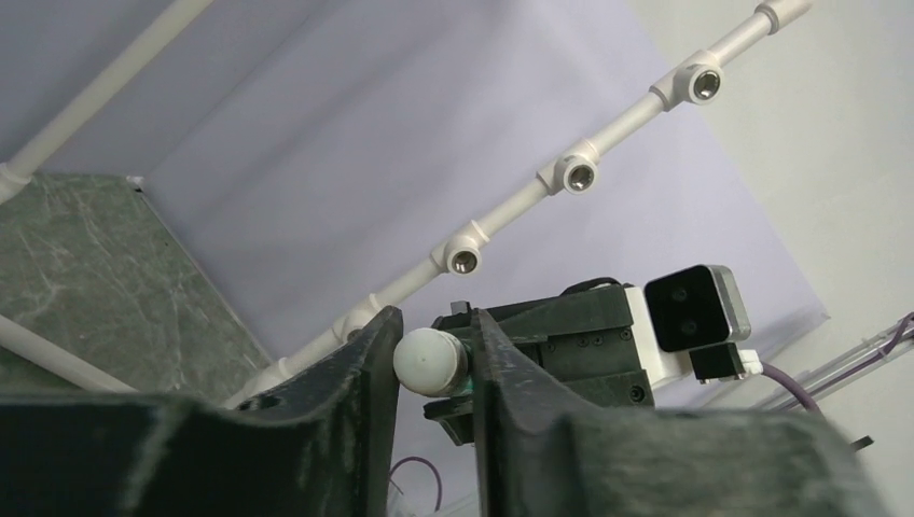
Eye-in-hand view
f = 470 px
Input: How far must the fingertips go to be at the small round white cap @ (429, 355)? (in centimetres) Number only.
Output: 2.7
